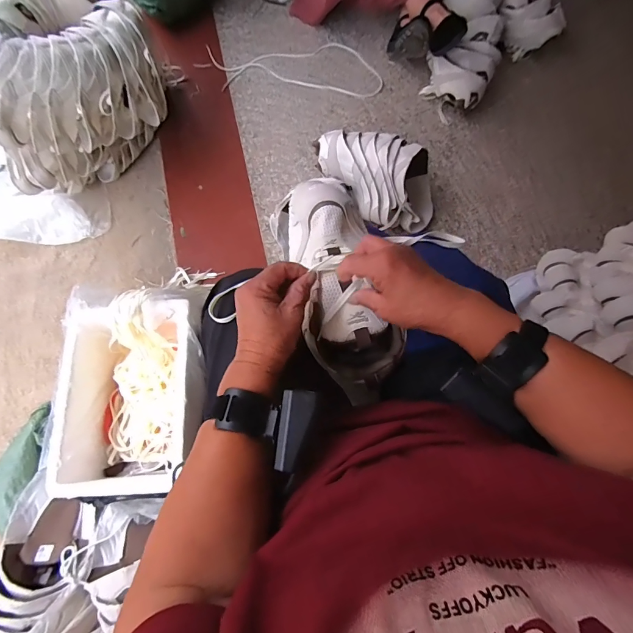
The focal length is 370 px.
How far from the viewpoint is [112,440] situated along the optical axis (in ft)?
2.474

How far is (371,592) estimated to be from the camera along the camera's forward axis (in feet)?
0.628

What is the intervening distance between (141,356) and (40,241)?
1.570ft

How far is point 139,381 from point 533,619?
2.442 ft

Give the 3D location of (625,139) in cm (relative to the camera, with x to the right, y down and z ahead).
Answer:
(89.2, -51.0, 107.4)

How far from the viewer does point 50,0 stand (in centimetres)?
74.2

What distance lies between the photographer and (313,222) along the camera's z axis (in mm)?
466

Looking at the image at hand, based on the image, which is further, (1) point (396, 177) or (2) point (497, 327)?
(1) point (396, 177)

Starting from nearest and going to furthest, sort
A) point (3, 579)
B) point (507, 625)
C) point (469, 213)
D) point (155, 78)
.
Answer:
point (507, 625) → point (3, 579) → point (155, 78) → point (469, 213)

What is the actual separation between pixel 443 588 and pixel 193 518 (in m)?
0.175

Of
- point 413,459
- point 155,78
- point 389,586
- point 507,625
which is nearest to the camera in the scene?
point 507,625

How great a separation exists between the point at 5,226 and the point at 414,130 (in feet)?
3.634

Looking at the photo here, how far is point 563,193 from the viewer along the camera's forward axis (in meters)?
0.999

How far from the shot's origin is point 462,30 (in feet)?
2.977

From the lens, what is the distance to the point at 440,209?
0.967 meters

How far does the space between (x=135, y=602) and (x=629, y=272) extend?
86.9 cm

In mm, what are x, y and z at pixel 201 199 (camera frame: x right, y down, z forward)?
(-296, -302, 957)

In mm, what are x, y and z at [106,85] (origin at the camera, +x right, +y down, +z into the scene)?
(-418, -460, 739)

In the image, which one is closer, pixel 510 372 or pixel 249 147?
pixel 510 372

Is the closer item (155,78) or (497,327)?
(497,327)

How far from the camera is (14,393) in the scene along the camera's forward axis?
2.865 feet

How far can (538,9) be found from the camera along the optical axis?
1.070 metres

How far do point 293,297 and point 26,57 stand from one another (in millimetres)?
744
